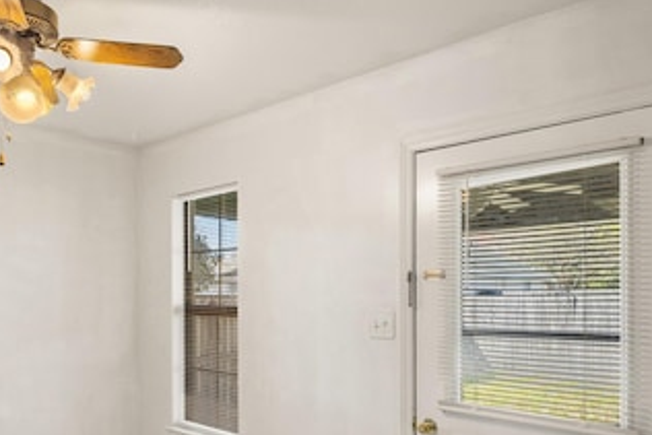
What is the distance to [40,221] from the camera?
10.9 ft

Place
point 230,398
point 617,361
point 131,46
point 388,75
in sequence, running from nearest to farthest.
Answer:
point 131,46 → point 617,361 → point 388,75 → point 230,398

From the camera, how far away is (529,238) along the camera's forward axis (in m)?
2.40

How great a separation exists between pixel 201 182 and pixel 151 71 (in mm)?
990

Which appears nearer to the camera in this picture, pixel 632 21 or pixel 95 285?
pixel 632 21

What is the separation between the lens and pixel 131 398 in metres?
3.69

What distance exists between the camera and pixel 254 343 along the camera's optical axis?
125 inches

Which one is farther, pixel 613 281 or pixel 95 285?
pixel 95 285

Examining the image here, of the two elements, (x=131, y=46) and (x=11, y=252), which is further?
(x=11, y=252)

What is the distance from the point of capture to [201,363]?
140 inches

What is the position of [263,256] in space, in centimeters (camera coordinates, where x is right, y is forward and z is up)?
(-38, 321, -23)

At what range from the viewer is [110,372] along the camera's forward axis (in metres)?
3.59

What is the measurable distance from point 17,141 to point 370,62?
83.1 inches

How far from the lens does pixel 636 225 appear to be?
2.20 metres

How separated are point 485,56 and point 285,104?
1.06 metres

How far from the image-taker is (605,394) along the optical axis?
218 cm

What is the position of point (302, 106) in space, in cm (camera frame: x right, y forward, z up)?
(-16, 315, 57)

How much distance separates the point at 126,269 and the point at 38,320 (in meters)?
0.75

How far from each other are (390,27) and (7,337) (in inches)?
104

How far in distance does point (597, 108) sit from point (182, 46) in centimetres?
160

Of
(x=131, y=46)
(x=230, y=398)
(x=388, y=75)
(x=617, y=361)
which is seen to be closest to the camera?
(x=131, y=46)

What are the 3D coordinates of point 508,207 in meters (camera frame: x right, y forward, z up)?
(0.69, 2.46, 0.02)

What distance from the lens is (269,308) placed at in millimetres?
3147
